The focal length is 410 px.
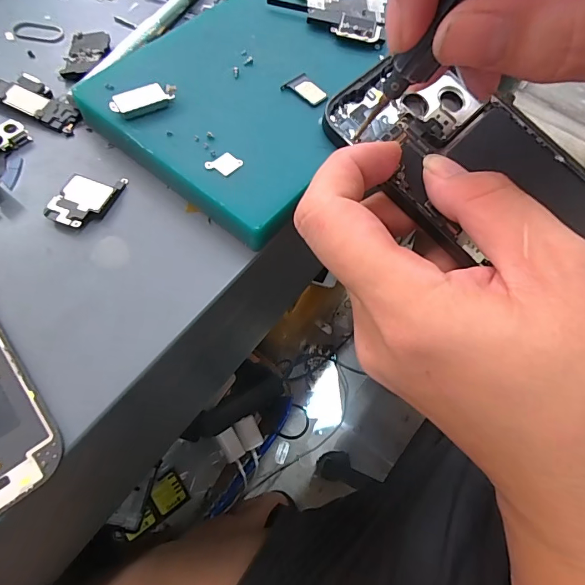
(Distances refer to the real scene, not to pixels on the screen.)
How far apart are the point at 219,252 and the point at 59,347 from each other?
0.067m

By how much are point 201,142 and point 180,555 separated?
1.039ft

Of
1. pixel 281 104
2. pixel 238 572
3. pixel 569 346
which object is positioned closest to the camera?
pixel 569 346

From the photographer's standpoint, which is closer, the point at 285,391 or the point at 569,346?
the point at 569,346

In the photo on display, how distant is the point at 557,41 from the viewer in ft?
0.342

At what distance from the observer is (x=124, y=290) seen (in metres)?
0.153

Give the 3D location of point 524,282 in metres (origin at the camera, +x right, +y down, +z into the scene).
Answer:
(0.072, -0.003, 0.125)

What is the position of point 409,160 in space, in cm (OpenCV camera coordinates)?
(4.9, -5.6, 17.0)

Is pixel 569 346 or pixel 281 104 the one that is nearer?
pixel 569 346

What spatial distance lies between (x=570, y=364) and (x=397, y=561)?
0.279m

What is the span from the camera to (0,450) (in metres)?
0.124

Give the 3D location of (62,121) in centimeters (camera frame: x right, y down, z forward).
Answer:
(-10.4, -7.8, 18.4)

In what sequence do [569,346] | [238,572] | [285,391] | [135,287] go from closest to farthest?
[569,346] → [135,287] → [238,572] → [285,391]

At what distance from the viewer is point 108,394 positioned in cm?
13.6

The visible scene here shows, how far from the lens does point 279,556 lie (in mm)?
310

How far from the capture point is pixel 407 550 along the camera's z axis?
0.323 metres

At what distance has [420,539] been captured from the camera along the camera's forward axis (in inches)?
12.99

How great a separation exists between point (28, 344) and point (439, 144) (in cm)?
18.1

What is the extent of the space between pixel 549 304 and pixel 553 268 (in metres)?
0.011

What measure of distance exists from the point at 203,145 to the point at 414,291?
4.11 inches

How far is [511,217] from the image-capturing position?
133 millimetres

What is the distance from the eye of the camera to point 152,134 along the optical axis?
0.548 feet

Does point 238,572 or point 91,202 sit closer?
point 91,202
